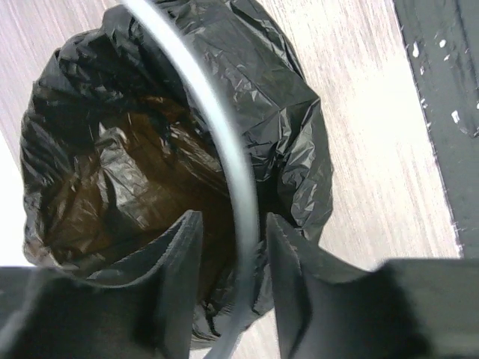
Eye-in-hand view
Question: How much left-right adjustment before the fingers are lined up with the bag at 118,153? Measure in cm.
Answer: 12.6 centimetres to the left, more or less.

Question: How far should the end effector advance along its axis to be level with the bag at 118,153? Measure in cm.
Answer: Roughly 14.4 centimetres ahead of the tips.

